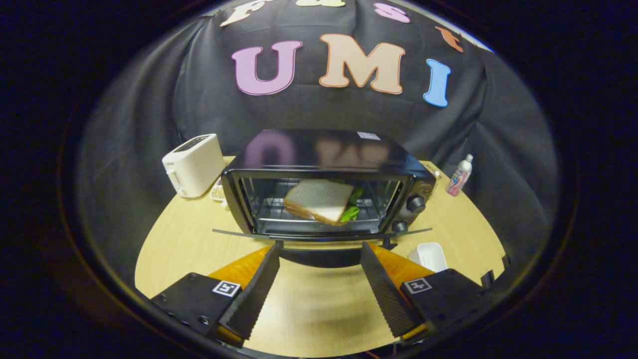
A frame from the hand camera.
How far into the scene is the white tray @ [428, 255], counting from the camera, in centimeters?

27.8 centimeters or so.

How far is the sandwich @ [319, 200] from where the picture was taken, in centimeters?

28.6 centimeters or so.

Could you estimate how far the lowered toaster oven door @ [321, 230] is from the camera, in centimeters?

Estimated at 31.1 centimeters.

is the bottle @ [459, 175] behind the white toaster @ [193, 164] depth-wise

Yes

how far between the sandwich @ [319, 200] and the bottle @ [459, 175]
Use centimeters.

Just about 54.7 centimeters.

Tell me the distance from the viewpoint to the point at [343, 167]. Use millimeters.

It's roughly 219 millimeters from the lens.

